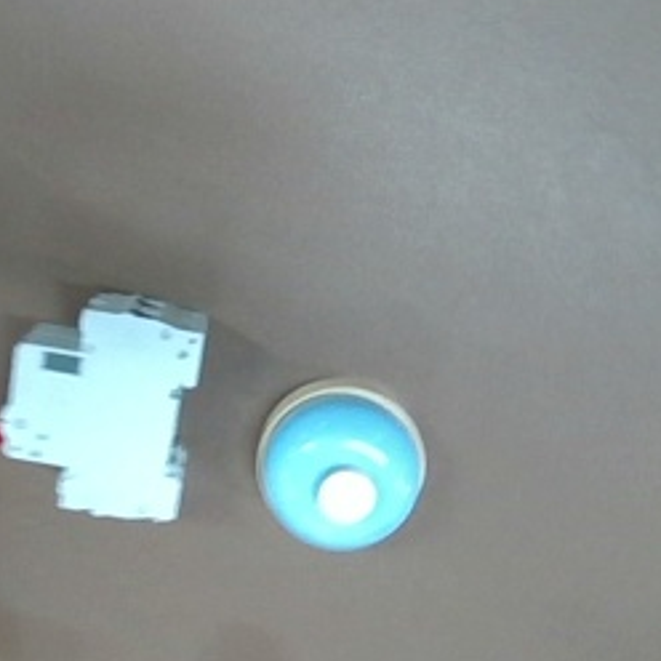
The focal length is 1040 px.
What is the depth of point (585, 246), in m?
0.381
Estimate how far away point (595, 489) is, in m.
0.402
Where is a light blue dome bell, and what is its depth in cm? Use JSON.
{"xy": [337, 451], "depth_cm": 37.5}
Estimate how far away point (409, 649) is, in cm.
42.4
